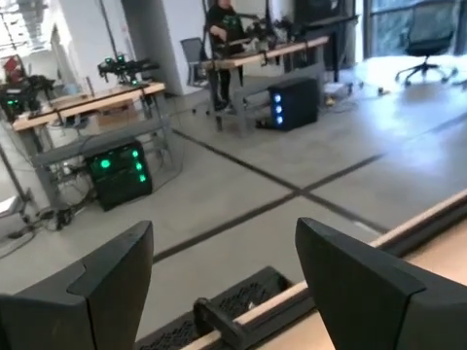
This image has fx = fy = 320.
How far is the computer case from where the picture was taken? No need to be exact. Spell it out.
two hundred sixty centimetres

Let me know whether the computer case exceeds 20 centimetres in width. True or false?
true

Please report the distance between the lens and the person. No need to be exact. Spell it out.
three hundred thirty-eight centimetres

